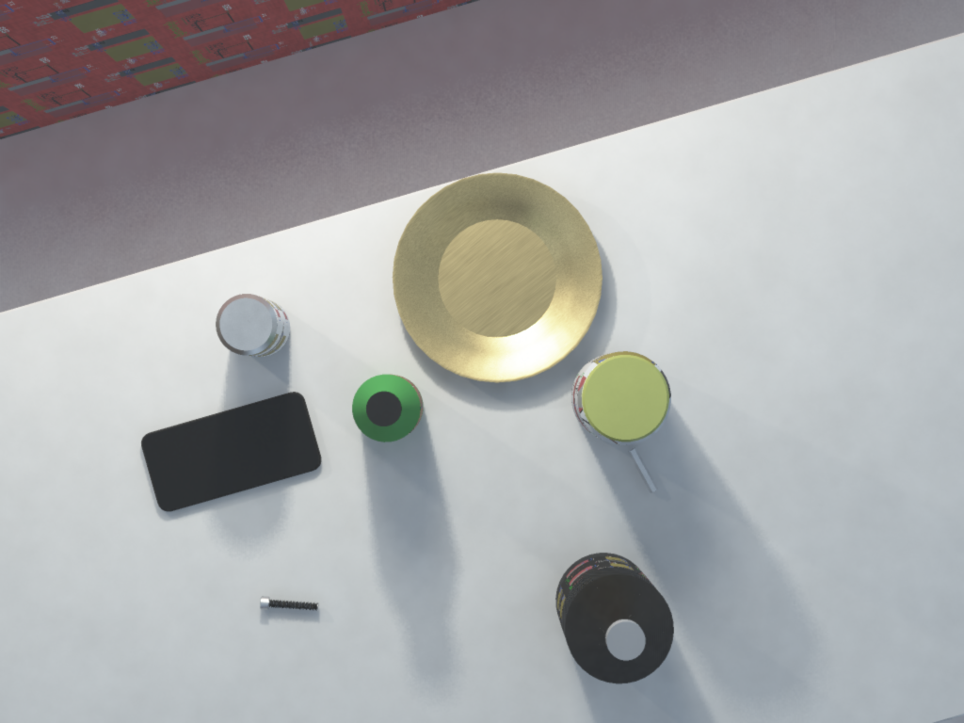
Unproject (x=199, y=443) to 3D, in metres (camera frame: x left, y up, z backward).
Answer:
(0.258, -0.075, -2.000)

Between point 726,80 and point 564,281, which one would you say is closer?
point 564,281

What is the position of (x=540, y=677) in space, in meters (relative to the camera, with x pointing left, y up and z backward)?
(-0.054, -0.289, -2.007)

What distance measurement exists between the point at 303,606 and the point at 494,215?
39.7 centimetres

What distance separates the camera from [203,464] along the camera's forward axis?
2.000 meters

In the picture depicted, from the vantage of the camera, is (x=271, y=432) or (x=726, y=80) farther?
(x=726, y=80)

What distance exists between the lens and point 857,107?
2011mm

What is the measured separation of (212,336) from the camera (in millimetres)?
2009

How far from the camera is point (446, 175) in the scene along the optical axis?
9.265 ft

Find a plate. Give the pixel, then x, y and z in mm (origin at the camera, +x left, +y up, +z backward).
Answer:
(497,277), at (-14, 77, -2006)

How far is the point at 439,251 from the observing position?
2.004 meters

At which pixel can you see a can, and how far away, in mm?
(252,326), 1876 mm

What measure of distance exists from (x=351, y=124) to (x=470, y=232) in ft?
2.800

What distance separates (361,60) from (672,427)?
988 mm

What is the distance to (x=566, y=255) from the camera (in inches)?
78.78

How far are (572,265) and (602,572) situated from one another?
32.1 centimetres

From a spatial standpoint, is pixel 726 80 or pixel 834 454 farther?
pixel 726 80

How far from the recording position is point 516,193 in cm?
199.4

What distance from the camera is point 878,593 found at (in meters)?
2.008
